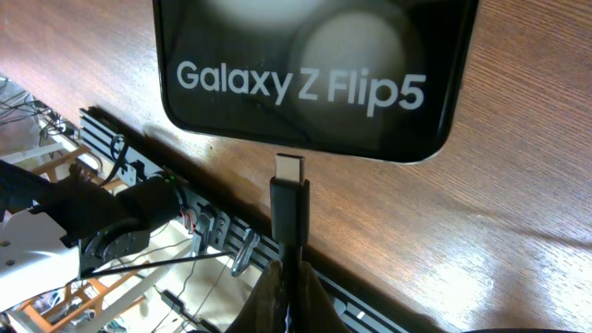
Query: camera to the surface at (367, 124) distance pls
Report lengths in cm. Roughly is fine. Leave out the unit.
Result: 6
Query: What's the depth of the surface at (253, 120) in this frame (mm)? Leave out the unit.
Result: 70
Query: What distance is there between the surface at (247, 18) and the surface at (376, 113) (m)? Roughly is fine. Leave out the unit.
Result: 0.03
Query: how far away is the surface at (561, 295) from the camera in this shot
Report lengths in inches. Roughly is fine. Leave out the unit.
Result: 10
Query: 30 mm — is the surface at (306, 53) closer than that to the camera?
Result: No
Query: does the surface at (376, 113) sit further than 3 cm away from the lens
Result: Yes
